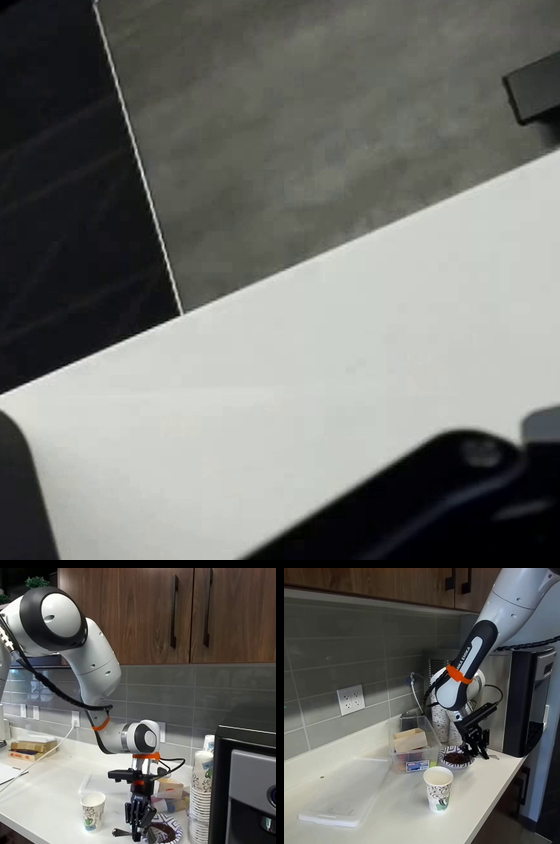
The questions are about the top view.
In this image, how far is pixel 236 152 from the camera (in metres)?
1.39

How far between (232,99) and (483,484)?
1.32 m

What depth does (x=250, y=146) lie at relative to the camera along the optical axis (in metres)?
1.38

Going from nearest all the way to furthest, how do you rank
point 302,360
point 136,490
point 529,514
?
1. point 529,514
2. point 302,360
3. point 136,490

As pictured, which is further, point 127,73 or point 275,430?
point 127,73

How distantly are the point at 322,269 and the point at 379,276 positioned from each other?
0.76 inches

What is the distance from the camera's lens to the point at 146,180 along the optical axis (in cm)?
146.9

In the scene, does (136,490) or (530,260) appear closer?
(530,260)

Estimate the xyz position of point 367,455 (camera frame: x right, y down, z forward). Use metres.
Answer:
(0.026, 0.051, 0.275)

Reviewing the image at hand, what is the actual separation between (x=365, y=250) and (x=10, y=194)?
1.40 meters

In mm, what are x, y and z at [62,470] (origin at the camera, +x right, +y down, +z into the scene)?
(-70, 63, 329)

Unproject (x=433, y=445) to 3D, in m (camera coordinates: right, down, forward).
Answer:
(0.020, 0.022, 0.121)

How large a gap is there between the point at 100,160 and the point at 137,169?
7.1 centimetres

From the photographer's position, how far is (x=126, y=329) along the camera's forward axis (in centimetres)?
147.8

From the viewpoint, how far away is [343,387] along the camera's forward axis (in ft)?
0.92

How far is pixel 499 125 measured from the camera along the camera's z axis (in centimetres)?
119.1

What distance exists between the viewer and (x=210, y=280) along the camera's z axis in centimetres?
140.6

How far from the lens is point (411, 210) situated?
49.23 inches

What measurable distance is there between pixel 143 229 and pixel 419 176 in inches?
17.59

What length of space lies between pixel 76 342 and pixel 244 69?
49.3 centimetres

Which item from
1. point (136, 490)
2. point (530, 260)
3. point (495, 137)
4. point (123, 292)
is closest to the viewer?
point (530, 260)

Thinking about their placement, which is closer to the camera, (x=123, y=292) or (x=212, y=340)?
(x=212, y=340)

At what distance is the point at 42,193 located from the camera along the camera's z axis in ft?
5.15
